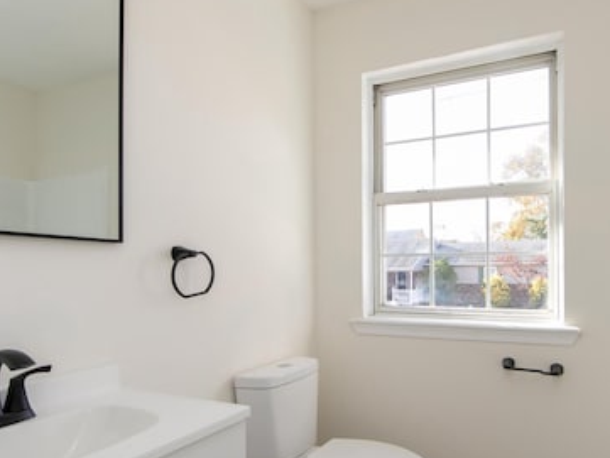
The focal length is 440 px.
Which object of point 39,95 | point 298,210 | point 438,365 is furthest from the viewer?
point 298,210

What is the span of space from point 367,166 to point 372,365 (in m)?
0.96

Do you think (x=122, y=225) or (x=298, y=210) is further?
(x=298, y=210)

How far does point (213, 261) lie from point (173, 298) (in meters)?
0.20

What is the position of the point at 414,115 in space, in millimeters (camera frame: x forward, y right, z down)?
(2108, 549, -544)

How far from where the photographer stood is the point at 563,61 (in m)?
1.63

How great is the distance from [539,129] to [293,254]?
121 cm

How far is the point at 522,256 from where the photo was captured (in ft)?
5.69

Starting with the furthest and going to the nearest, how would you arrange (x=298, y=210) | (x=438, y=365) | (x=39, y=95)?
(x=298, y=210) → (x=438, y=365) → (x=39, y=95)

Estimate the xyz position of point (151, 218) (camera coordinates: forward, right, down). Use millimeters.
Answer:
(1434, -440, -21)

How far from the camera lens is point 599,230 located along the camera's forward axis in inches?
58.0

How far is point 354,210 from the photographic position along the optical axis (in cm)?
209

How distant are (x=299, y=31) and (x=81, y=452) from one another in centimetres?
189

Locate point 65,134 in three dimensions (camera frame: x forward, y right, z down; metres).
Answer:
(1.26, -0.58, -0.23)

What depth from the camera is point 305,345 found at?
205 centimetres

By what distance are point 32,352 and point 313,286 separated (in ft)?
3.97

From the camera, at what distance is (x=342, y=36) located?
7.22 ft

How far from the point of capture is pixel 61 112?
1259 mm

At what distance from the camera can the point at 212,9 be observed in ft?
5.63

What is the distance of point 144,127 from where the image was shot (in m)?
1.44

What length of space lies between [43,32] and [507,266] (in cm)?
171

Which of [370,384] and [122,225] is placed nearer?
[122,225]

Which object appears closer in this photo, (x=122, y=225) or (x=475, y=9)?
(x=122, y=225)
